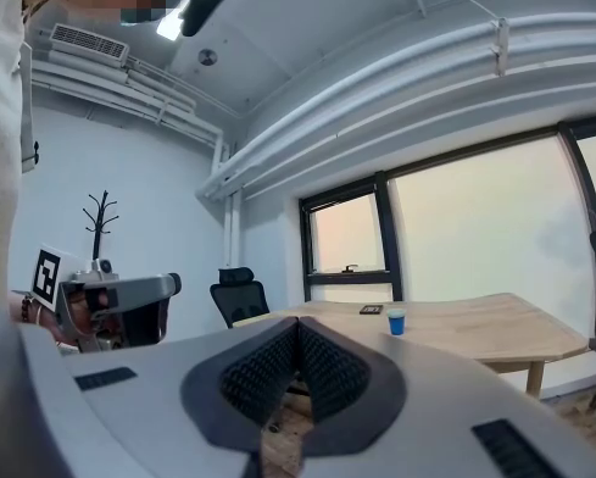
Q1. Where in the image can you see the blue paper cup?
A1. (396, 322)

